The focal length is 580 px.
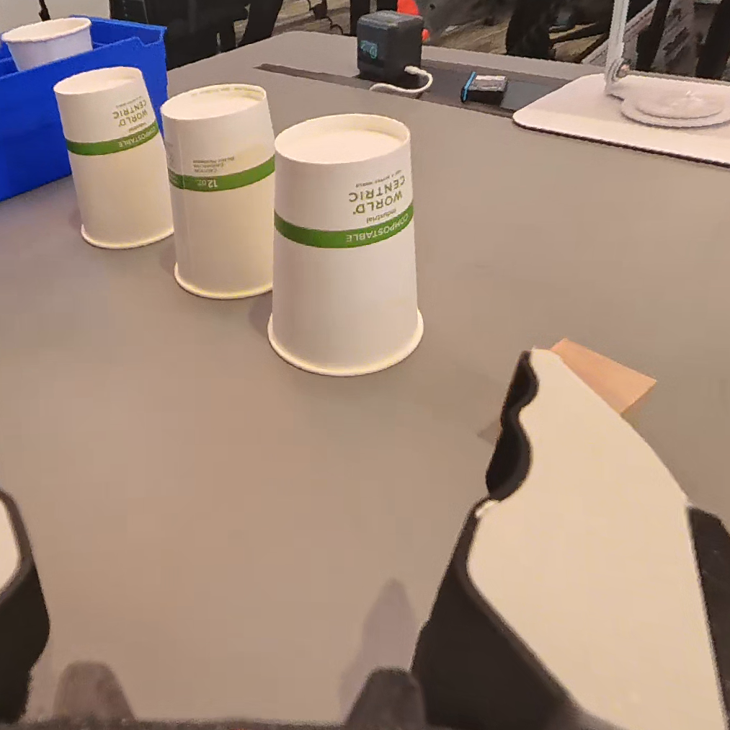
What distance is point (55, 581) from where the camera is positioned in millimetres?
215

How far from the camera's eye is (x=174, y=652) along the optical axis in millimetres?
199

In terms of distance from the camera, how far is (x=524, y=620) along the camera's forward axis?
71mm

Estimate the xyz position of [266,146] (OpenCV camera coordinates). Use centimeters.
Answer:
(-6.2, -12.8, 33.6)

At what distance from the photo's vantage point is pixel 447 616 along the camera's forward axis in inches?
3.08

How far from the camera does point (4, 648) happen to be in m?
0.060

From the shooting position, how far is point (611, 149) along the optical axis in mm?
531

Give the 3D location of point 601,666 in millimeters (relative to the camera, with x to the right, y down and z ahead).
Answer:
(23, 32, 68)

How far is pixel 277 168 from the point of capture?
0.892 feet

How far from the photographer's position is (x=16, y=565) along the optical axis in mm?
63

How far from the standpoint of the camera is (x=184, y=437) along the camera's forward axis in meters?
0.277

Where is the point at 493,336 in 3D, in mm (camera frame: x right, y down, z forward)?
(64, -15, 341)
